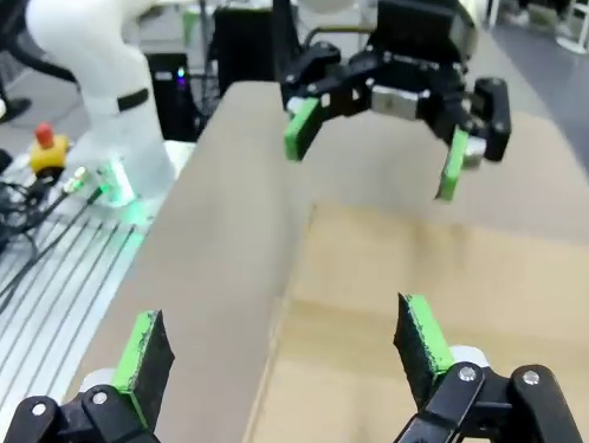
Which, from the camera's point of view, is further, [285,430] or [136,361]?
[285,430]

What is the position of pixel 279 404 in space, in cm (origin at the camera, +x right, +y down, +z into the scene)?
(-0.7, 10.2, 22.5)

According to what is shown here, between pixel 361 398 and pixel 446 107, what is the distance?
17.4cm

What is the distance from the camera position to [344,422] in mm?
216

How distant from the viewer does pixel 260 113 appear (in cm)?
66.4

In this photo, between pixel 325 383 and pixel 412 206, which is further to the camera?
pixel 412 206

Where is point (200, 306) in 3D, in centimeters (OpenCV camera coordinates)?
(-8.9, 8.1, 39.7)

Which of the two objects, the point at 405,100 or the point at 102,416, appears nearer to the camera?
the point at 102,416

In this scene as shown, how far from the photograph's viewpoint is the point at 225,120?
0.645 meters

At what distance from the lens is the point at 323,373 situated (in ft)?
0.784

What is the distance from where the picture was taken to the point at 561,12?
12.116ft

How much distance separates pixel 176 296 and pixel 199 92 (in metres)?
1.987

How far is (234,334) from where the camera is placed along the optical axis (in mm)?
376

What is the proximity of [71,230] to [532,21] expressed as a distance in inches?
196.32

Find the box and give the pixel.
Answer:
(441,313)

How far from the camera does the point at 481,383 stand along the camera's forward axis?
94 millimetres

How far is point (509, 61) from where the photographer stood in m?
3.119

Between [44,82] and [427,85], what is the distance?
3228 mm
